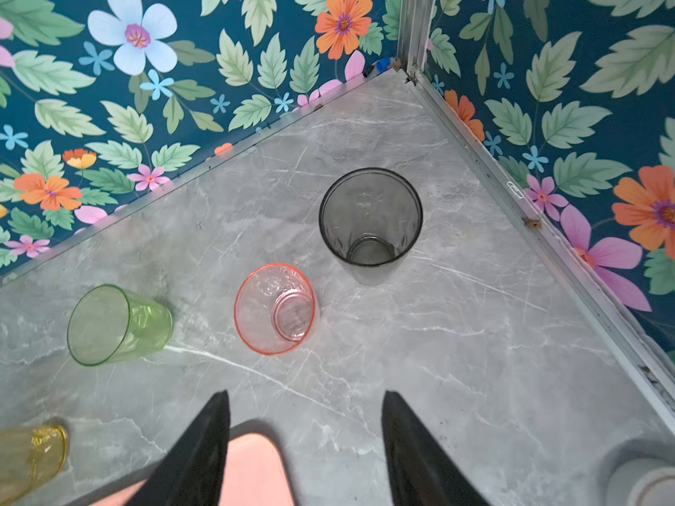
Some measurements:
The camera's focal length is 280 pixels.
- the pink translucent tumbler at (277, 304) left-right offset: 3 cm to the left.
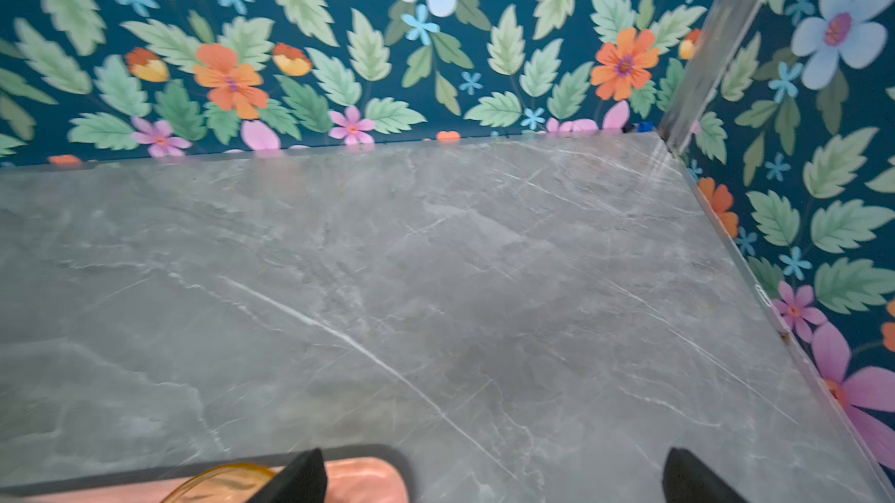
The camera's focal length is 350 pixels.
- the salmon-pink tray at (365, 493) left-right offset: 9 cm to the left.
